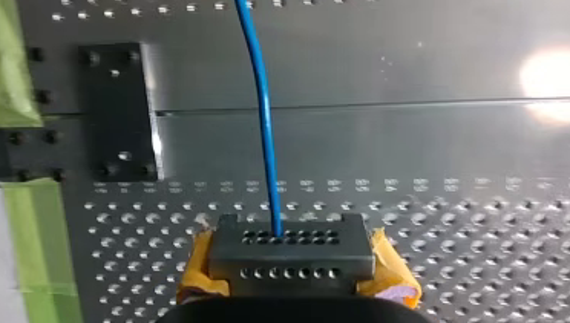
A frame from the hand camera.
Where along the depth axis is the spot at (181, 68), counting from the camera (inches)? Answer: About 12.9in.
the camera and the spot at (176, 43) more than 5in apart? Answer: yes
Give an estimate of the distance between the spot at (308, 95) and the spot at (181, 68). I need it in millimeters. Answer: About 92mm apart.
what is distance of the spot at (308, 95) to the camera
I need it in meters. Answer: Maybe 0.321m.
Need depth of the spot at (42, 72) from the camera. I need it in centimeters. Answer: It's roughly 34.2cm from the lens.
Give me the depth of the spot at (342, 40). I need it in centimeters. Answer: Looks like 31.1cm.
